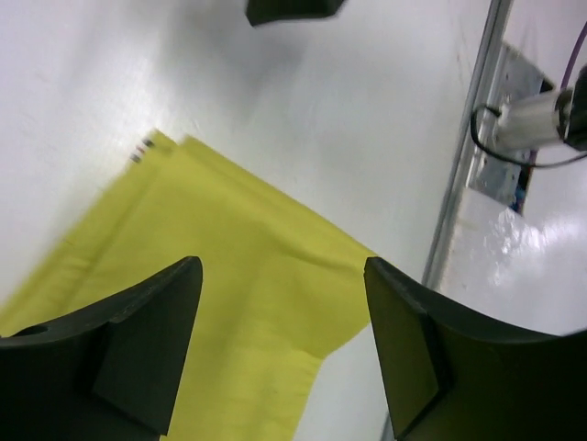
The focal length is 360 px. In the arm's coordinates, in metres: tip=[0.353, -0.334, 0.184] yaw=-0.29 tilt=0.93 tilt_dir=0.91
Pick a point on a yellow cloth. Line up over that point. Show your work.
Yellow cloth: at (211, 276)
Spot straight below the gripper: (198, 236)
Error right in the picture ≈ 0.011 m
Error up in the picture ≈ -0.035 m
Picture right, in the arm's axes = (cos(yaw), sin(yaw)) = (cos(-0.29), sin(-0.29)) = (0.958, -0.286)
Picture up, in the arm's axes = (-sin(yaw), cos(yaw)) = (0.286, 0.958)
Move = error right × picture right + error up × picture up = 0.011 × (0.958, -0.286) + (-0.035) × (0.286, 0.958) = (0.001, -0.037) m
New position = tip + move = (0.353, -0.334) + (0.001, -0.037) = (0.354, -0.371) m
Length of the move = √(0.001² + (-0.037)²) = 0.037 m
Lined up to begin with (within 0.02 m)? 0.037 ≥ 0.02, so no
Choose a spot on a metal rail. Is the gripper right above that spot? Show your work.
Metal rail: at (463, 175)
Spot straight below the gripper: (198, 236)
Error right in the picture ≈ 0.330 m
Error up in the picture ≈ 0.067 m
Picture right, in the arm's axes = (cos(yaw), sin(yaw)) = (cos(-0.29), sin(-0.29)) = (0.958, -0.286)
Picture up, in the arm's axes = (-sin(yaw), cos(yaw)) = (0.286, 0.958)
Move = error right × picture right + error up × picture up = 0.330 × (0.958, -0.286) + 0.067 × (0.286, 0.958) = (0.335, -0.030) m
New position = tip + move = (0.353, -0.334) + (0.335, -0.030) = (0.688, -0.364) m
Length of the move = √(0.335² + (-0.030)²) = 0.336 m
Lined up (within 0.02 m)? 0.336 ≥ 0.02, so no
